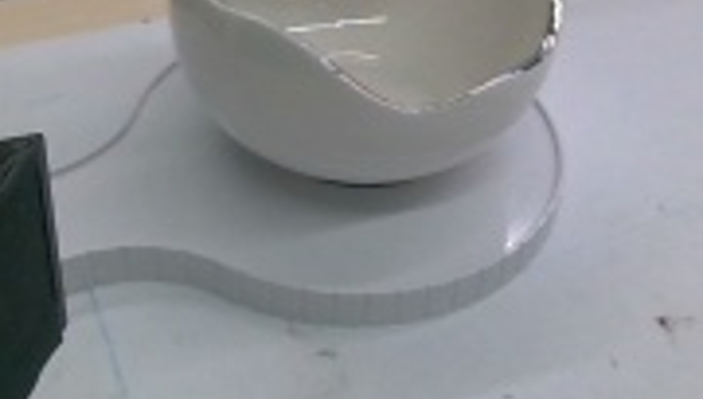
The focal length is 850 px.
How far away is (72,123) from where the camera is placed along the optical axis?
0.33 metres

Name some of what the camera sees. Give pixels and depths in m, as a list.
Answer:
- bowl (369,9): 0.335 m

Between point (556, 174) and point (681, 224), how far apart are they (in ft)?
0.17

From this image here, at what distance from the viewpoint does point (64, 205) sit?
0.29 meters

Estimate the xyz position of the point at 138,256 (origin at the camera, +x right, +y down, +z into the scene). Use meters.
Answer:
(-0.070, 0.018, 0.283)

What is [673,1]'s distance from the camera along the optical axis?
1.485 ft

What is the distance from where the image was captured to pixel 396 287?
0.907 feet

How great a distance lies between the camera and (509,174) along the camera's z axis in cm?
32.0

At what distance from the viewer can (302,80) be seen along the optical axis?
0.25 meters

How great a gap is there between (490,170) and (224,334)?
4.60 inches

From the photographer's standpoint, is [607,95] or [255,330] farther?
[607,95]

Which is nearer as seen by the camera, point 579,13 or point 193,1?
point 193,1

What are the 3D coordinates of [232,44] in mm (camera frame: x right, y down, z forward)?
(-36, -46, 252)

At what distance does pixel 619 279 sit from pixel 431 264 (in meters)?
0.07

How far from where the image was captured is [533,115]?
34.7 centimetres

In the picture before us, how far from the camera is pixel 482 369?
0.27 m

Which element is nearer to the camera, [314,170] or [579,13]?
[314,170]

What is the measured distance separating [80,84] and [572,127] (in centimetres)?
20.9
